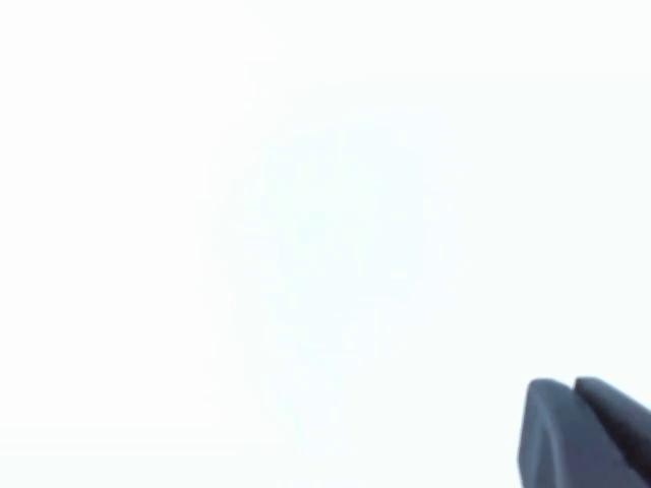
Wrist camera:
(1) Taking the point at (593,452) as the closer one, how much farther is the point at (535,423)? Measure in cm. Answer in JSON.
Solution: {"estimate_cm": 2.5}
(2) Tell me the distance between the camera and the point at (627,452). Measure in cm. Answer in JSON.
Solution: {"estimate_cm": 9.0}
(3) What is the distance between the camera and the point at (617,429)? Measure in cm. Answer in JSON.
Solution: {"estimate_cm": 9.5}
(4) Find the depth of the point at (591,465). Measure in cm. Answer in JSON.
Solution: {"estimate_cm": 8.3}
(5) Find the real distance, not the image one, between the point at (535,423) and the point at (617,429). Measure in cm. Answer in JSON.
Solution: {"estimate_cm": 1.8}
